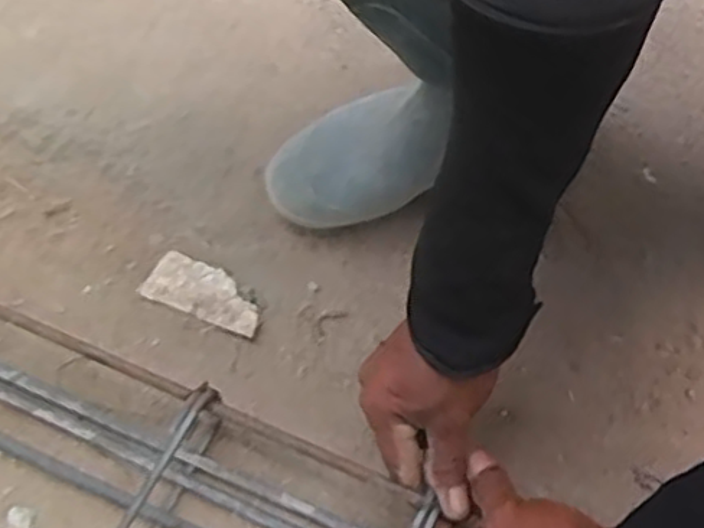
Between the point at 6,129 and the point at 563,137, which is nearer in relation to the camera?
the point at 563,137

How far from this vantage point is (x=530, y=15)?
1.133 ft

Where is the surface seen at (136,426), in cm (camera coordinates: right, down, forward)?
(-14.1, 11.0, 60.3)

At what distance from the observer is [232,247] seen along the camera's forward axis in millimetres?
666

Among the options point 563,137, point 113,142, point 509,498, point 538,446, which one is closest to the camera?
point 563,137

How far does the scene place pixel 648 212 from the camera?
626 mm

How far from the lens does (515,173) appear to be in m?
0.42

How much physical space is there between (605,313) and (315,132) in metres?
0.26

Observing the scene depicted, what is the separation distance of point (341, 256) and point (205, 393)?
16.0 cm

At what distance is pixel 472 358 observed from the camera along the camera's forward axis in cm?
44.7

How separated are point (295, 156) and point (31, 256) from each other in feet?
0.74

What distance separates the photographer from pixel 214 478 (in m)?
0.58

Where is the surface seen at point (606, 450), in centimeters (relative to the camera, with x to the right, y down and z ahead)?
(18.0, 13.2, 56.0)

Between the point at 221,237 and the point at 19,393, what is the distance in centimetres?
17.2

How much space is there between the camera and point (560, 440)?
568mm

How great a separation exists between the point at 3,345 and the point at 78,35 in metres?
0.26

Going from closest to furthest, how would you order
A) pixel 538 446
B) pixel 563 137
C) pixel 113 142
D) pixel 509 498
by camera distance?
pixel 563 137 → pixel 509 498 → pixel 538 446 → pixel 113 142

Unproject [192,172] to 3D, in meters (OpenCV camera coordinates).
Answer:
(-0.121, -0.074, 0.688)

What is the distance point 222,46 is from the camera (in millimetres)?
729

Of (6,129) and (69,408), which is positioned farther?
(6,129)

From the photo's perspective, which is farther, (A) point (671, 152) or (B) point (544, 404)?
(A) point (671, 152)

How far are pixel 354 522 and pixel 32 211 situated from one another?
365 millimetres

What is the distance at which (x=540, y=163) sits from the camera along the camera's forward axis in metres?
0.41
